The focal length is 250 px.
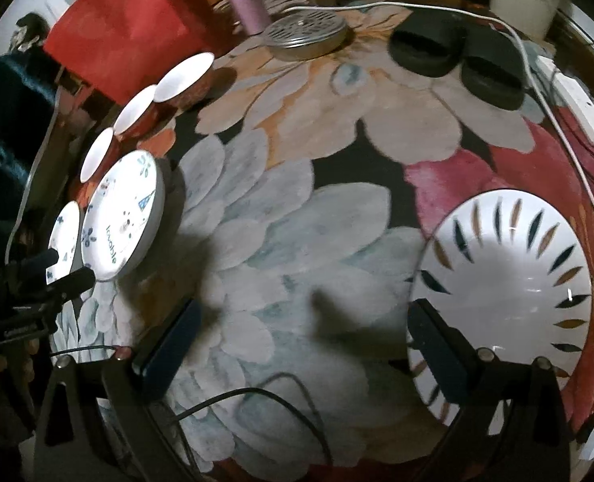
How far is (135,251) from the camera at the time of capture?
0.22 metres

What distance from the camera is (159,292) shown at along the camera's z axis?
24.6 cm

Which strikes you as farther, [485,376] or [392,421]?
[392,421]

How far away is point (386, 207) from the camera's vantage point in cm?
20.3

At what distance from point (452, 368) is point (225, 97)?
389 mm

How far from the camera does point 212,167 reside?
0.891 ft

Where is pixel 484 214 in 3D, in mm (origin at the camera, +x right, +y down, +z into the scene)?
(151, -20, 158)

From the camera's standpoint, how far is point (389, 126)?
0.22 metres

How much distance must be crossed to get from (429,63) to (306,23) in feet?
0.66

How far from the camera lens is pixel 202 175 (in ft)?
0.90

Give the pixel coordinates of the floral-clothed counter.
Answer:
[304,240]

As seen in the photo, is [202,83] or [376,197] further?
[202,83]

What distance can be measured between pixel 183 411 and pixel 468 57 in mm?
527

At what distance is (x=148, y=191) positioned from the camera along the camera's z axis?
0.28 metres

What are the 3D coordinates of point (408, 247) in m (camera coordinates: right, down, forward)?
(0.091, 0.005, 0.189)

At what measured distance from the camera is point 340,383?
0.566 feet

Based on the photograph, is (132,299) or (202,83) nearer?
(132,299)

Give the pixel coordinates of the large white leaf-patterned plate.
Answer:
(513,283)

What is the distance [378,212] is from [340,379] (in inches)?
5.62
